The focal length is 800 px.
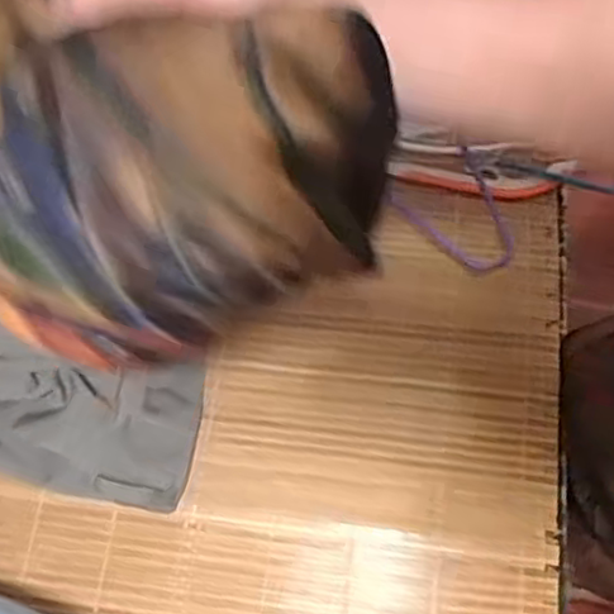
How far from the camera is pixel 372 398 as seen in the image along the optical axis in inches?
20.78

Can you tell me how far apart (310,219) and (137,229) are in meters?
0.07

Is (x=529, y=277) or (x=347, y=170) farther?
(x=529, y=277)

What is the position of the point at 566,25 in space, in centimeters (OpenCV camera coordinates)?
(10.1, -10.9, 31.4)

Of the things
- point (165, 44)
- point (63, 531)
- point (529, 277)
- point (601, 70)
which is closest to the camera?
point (165, 44)

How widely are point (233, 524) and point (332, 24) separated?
32.9 cm

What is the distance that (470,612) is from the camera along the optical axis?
0.48 metres

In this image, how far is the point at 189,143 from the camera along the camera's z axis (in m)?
0.27

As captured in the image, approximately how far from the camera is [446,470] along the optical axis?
0.51 m

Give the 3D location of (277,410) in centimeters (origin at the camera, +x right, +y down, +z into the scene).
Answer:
(-1.9, 6.8, 52.7)

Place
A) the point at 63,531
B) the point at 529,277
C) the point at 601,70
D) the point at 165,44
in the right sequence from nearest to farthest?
the point at 165,44 → the point at 601,70 → the point at 63,531 → the point at 529,277

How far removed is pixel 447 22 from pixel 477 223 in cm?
26.9

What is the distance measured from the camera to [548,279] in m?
0.55

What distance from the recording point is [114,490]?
1.583 ft

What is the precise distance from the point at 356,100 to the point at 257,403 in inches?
11.35

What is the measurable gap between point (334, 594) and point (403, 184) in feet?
0.92

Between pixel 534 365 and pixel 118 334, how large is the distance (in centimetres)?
29.1

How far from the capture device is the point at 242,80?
0.26 m

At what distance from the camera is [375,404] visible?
52.6 centimetres

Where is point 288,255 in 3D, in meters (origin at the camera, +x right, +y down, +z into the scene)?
(-0.007, -0.018, 0.274)

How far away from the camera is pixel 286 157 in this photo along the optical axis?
26.6cm

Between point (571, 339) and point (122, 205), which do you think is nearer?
point (122, 205)
